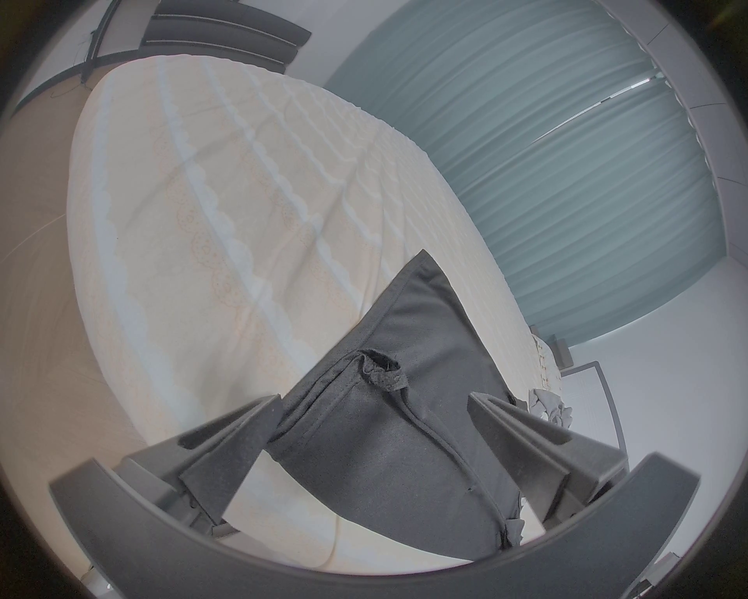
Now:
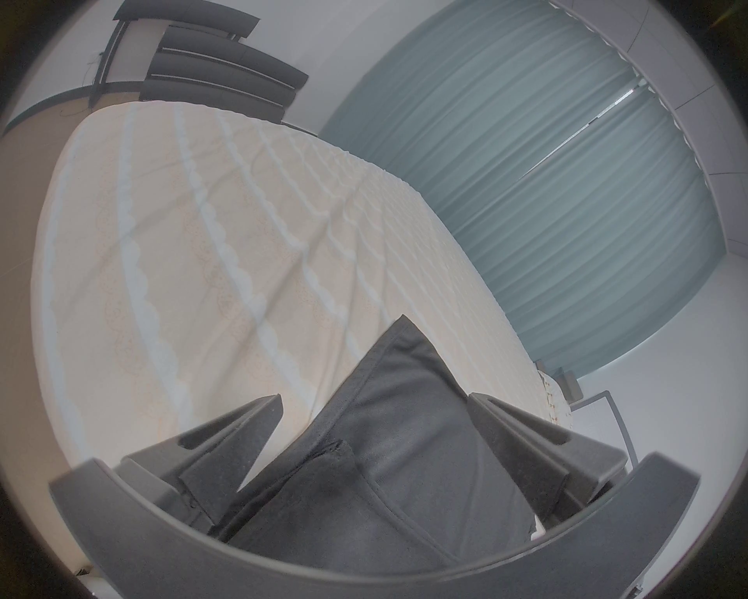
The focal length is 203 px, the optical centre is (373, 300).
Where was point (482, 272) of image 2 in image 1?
[483, 234]
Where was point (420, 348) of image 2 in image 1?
[437, 279]
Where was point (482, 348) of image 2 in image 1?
[484, 297]
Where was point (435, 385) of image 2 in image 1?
[448, 312]
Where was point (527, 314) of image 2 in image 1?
[524, 280]
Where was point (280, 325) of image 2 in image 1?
[332, 241]
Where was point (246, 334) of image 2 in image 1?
[308, 243]
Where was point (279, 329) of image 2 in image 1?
[331, 244]
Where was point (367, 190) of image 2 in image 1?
[381, 145]
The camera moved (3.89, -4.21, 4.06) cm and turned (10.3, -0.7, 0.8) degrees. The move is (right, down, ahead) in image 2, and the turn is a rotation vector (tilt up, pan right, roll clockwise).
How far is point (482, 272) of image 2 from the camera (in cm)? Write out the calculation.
In image 1: (483, 234)
Lens distortion: too large to triangulate
Depth ≈ 140.6 cm
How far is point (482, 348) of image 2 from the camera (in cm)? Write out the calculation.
In image 1: (484, 297)
Lens distortion: too large to triangulate
Depth ≈ 48.4 cm
